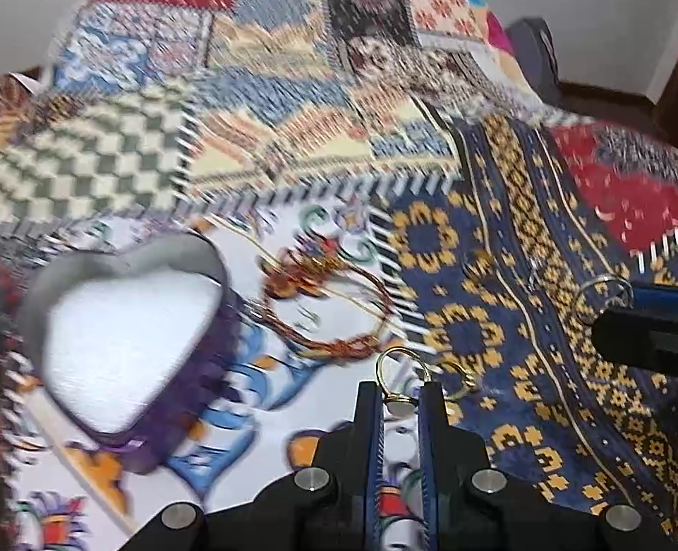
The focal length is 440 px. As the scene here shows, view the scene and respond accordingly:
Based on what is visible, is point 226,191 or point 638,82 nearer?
point 226,191

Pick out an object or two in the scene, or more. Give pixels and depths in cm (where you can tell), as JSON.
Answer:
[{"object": "red bracelet", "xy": [331, 306]}, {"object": "gold ring", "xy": [399, 373]}, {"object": "bedspread", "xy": [542, 285], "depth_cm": 23.2}, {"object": "purple heart-shaped tin", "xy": [126, 327], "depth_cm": 16.4}]

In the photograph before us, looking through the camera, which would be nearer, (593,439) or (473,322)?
(593,439)

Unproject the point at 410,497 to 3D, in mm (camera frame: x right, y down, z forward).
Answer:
(25, 84, 147)

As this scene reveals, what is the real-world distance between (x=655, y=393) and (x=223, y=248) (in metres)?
0.24

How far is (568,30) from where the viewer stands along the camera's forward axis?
4.613 ft

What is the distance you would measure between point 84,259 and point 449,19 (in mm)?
685

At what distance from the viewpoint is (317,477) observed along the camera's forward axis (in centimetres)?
7.9

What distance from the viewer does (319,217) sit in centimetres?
24.4

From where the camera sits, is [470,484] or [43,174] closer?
[470,484]

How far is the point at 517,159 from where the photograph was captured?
0.27 metres

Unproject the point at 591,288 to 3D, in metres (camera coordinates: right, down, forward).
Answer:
(0.147, 0.007, 0.223)

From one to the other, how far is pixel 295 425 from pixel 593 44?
2014mm

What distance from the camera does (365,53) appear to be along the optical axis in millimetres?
548

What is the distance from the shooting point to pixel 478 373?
0.611 ft

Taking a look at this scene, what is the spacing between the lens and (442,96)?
0.50 meters

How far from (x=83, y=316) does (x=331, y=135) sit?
17.8 centimetres

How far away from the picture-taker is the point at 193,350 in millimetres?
150
